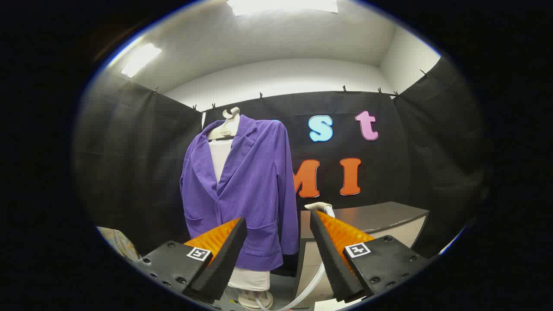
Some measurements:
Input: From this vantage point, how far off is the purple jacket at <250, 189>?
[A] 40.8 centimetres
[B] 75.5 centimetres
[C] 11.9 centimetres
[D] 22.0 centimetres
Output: A
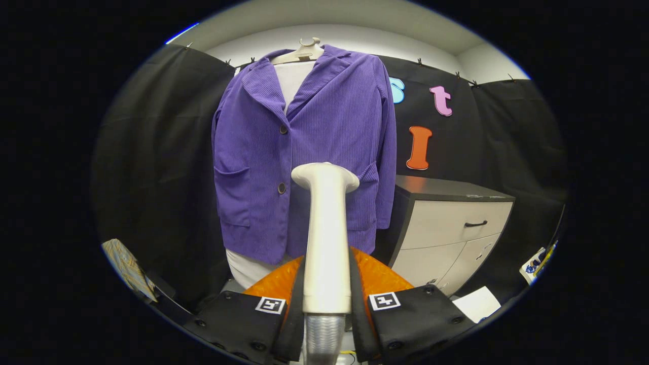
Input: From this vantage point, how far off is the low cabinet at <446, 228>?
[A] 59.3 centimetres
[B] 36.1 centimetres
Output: B
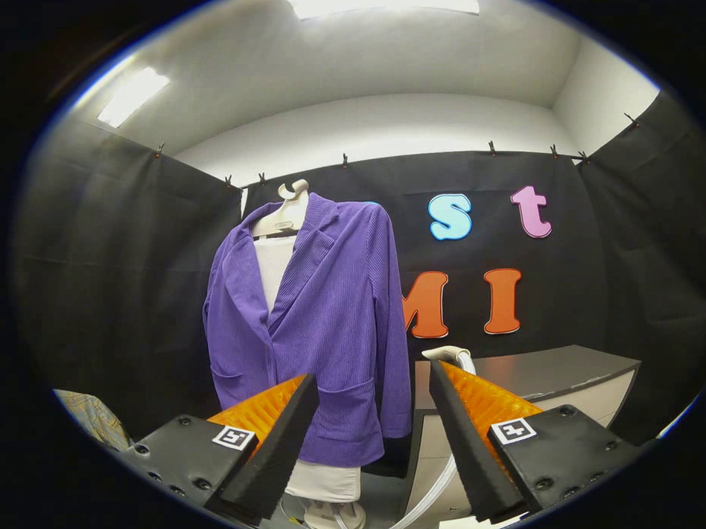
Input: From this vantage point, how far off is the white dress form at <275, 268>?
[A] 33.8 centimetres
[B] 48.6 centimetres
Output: B
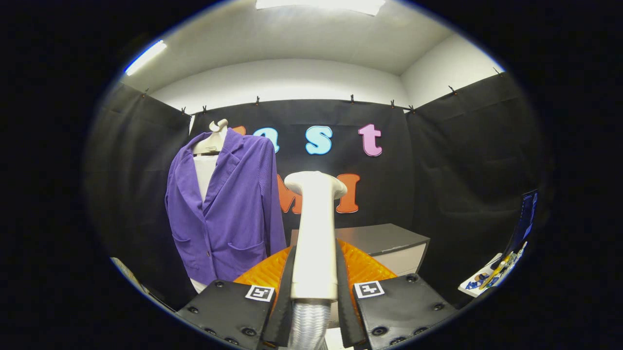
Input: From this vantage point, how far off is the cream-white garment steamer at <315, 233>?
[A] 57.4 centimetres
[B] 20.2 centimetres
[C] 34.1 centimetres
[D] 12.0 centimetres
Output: D
